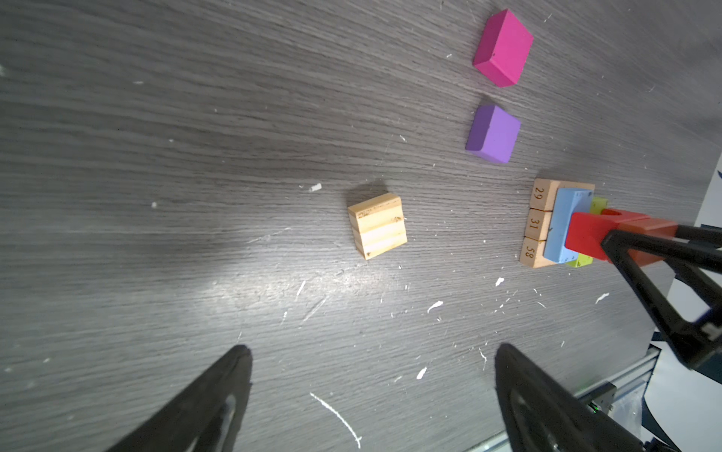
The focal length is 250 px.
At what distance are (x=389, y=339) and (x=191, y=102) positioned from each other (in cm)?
18.3

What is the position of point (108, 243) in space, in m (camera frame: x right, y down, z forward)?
(-0.113, 0.011, 0.108)

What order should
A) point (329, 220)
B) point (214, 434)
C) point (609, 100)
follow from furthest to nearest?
point (609, 100), point (329, 220), point (214, 434)

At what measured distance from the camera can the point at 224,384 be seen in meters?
0.08

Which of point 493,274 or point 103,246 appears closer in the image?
point 103,246

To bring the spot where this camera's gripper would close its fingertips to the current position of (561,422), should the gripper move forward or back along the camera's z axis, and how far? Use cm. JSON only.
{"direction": "back", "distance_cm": 3.2}

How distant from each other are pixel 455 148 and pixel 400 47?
0.07 m

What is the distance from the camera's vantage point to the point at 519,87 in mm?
193

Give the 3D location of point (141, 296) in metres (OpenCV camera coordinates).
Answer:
(-0.107, 0.035, 0.118)

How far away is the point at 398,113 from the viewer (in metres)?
0.15

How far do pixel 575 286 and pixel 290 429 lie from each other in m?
0.34

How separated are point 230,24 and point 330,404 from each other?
0.22m

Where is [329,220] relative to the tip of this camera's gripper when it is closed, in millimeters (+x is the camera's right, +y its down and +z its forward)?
(-23, -48, 56)

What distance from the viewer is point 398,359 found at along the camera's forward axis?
0.20 metres

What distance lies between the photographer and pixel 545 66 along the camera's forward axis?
200 mm

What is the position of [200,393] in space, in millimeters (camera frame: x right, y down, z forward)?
(-47, 46, 69)

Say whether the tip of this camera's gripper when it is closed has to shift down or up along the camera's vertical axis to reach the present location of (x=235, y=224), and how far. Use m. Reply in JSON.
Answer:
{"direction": "up", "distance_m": 0.047}

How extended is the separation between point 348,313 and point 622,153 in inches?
13.57

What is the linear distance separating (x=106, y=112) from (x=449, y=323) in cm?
24.4

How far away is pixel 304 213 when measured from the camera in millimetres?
142

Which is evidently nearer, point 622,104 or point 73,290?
point 73,290

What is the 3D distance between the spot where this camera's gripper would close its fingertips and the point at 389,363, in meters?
0.12

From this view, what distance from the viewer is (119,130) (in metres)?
0.10

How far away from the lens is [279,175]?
0.13 m

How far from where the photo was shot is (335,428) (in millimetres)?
189

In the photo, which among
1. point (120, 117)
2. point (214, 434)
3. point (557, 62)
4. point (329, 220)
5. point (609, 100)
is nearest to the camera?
point (214, 434)

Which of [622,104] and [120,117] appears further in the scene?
[622,104]
